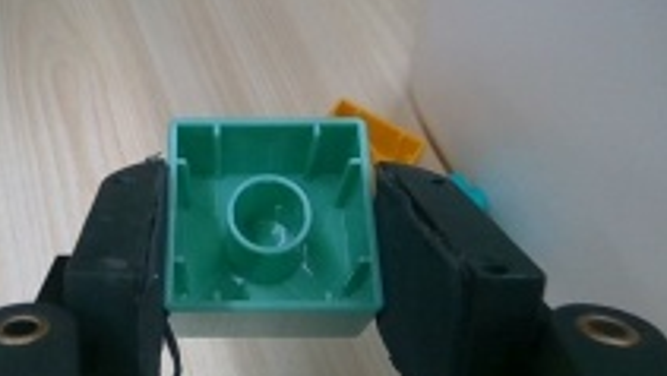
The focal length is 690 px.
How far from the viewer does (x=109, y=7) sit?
27.1 cm

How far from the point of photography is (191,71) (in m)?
0.26

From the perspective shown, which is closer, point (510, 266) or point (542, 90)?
point (510, 266)

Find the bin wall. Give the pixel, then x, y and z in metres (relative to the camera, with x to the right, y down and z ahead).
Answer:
(649,109), at (0.057, -0.015, 0.138)

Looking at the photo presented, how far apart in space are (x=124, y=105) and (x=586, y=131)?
16.1 cm

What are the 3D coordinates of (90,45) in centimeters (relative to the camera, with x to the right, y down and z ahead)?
(-9.7, -5.7, 26.2)

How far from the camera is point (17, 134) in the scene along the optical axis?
0.24 meters

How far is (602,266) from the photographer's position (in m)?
0.18

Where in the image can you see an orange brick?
(380, 131)

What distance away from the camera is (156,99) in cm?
25.2

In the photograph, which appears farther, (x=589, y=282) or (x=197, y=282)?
(x=589, y=282)

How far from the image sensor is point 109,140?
0.24m

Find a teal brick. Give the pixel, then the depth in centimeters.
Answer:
(270, 251), 9.2 centimeters

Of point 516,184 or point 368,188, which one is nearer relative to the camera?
point 368,188

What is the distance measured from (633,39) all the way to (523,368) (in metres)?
0.08

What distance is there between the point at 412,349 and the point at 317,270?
19 mm

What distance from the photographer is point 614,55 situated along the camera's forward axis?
14.0 cm

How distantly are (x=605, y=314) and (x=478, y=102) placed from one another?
0.430 ft

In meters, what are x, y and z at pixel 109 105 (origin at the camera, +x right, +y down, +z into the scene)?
(-0.085, -0.031, 0.249)

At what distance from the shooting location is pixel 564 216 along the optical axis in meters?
0.18
